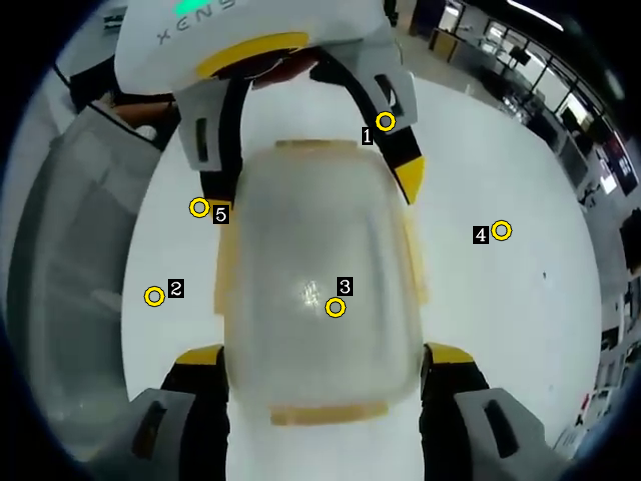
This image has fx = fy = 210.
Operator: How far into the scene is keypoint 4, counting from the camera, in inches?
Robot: 8.5 inches
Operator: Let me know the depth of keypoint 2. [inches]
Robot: 6.4 inches
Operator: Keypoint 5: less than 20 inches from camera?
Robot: yes
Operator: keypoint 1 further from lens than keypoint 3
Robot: no
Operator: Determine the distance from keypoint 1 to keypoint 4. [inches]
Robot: 9.7 inches
